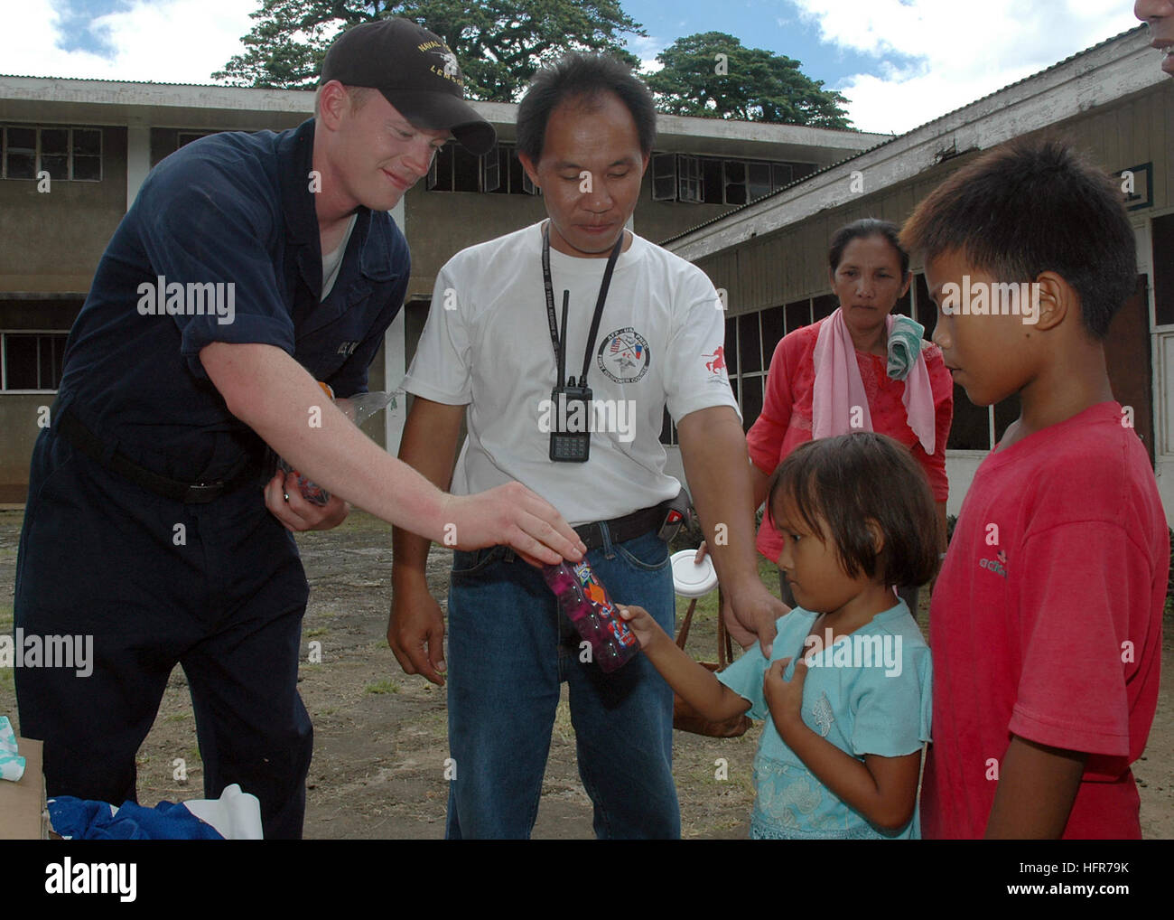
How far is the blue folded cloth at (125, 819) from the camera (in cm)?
162.3
